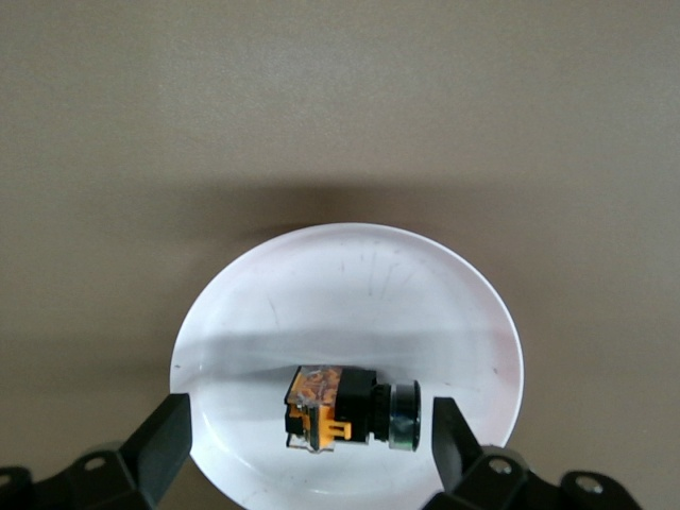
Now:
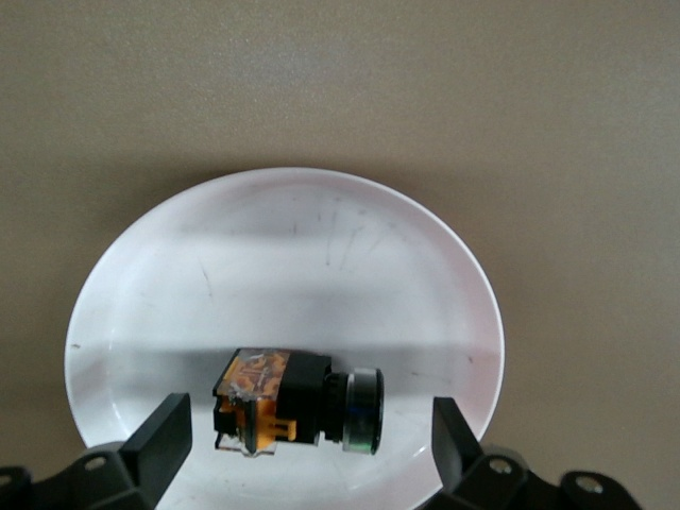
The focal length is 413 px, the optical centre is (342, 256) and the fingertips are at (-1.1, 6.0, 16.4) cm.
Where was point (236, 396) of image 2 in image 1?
[302, 404]
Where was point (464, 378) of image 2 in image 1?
[491, 387]
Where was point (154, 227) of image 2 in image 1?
[234, 273]
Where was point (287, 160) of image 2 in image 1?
[334, 218]
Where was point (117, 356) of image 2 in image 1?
[206, 374]
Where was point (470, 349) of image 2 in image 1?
[494, 361]
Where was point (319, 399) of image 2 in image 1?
[369, 405]
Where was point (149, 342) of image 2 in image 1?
[229, 362]
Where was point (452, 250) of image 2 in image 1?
[473, 280]
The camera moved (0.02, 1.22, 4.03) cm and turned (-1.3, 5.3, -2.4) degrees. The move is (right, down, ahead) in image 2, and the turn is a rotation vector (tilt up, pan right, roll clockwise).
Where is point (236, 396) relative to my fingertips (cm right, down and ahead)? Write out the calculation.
Same point in image 1: (302, 404)
Lens distortion: small
With the camera's turn undone = (302, 404) rotated by (1.3, -5.3, 2.4) degrees = (257, 393)
Disparity in x = 257 - 236 = 21 px
Pixels from centre = 257 - 342 = -85 px
Depth = (focal length * move right - pixels from centre * move ahead) / disparity = (413 * 0.02 - (-85) * 4.03) / 21 = (8.26 - (-342.55)) / 21 = 350.81 / 21 = 16.7 cm
Right of the camera = (x - centre x) * depth / focal length = (236 - 342) * 16.7 / 413 = -4.3 cm
Down from the camera = (y - centre y) * depth / focal length = (396 - 256) * 16.7 / 413 = 5.7 cm
Offset = (right, down, depth) - fingertips = (-4.3, 5.7, 16.7) - (-1.1, 6.0, 16.4) = (-3.2, -0.3, 0.3) cm
Between the fingers? maybe
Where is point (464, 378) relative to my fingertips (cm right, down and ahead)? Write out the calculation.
Same point in image 1: (491, 387)
Lens distortion: small
With the camera's turn undone = (491, 387) rotated by (1.3, -5.3, 2.4) degrees = (443, 378)
Disparity in x = 443 - 464 = -21 px
Pixels from centre = 443 - 342 = 101 px
Depth = (focal length * move right - pixels from centre * move ahead) / disparity = (413 * 0.02 - 101 * 4.03) / (-21) = (8.26 - 407.03) / (-21) = -398.77 / (-21) = 19.0 cm
Right of the camera = (x - centre x) * depth / focal length = (464 - 342) * 19.0 / 413 = 5.6 cm
Down from the camera = (y - centre y) * depth / focal length = (378 - 256) * 19.0 / 413 = 5.6 cm
Offset = (right, down, depth) - fingertips = (5.6, 5.6, 19.0) - (-1.1, 6.0, 16.4) = (6.7, -0.4, 2.6) cm
Between the fingers? no
